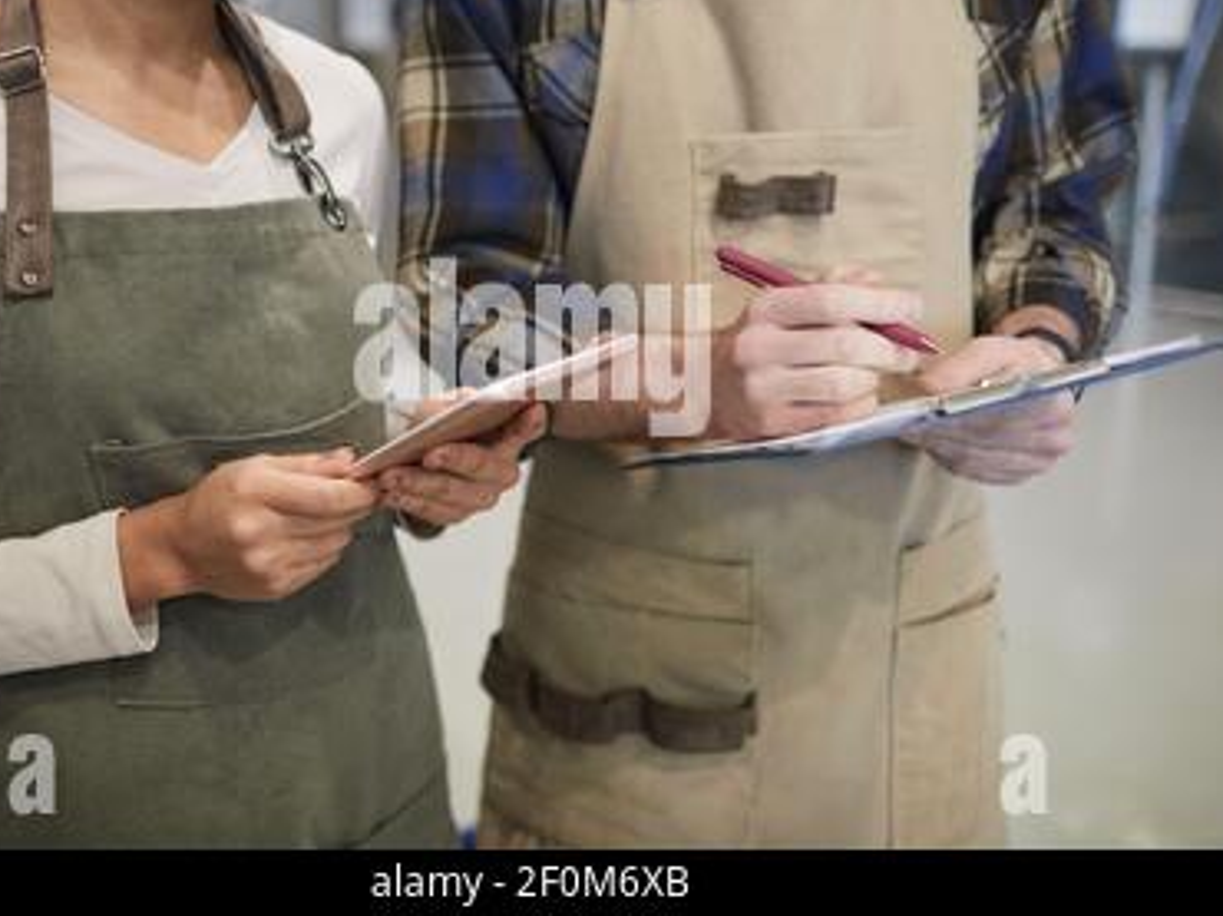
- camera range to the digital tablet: 4 feet
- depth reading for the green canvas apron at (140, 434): 4 feet
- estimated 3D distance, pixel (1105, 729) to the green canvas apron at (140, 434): 3 feet
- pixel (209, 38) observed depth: 4 feet
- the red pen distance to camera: 4 feet
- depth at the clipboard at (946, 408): 4 feet
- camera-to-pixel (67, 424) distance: 4 feet
